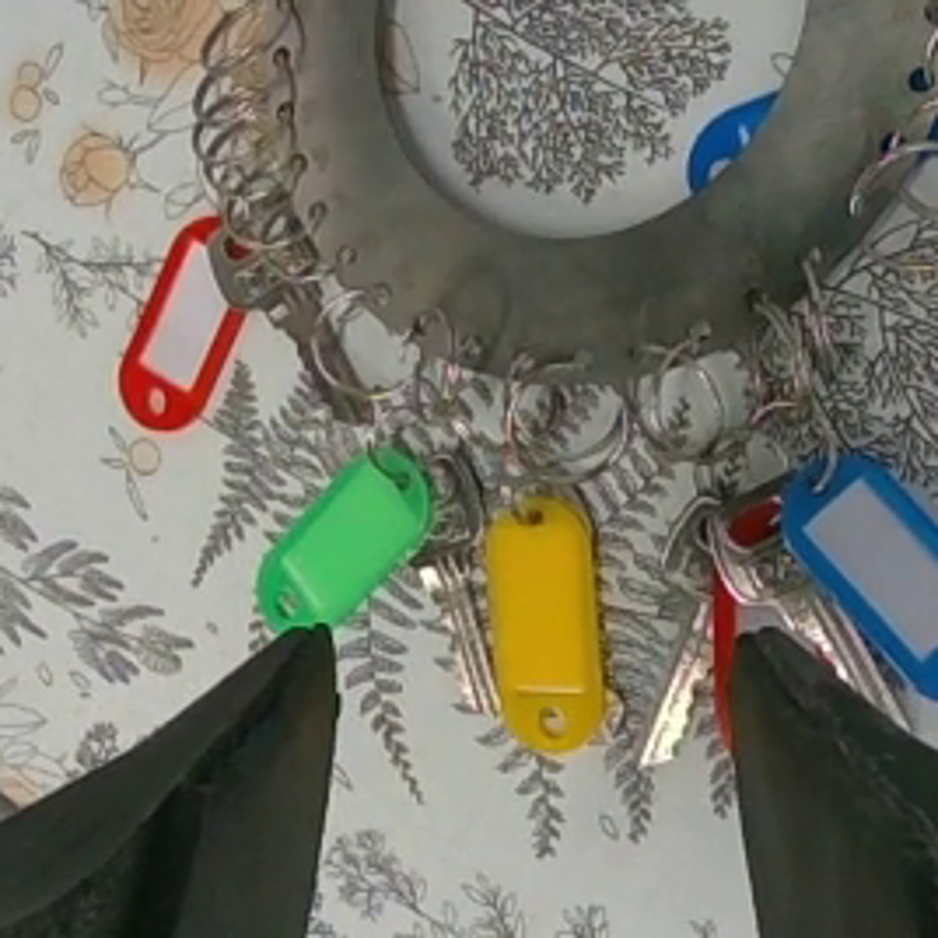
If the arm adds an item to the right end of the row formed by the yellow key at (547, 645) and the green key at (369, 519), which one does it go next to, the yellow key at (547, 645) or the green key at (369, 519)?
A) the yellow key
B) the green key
A
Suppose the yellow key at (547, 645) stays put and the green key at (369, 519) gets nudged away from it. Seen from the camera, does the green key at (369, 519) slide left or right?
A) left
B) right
A
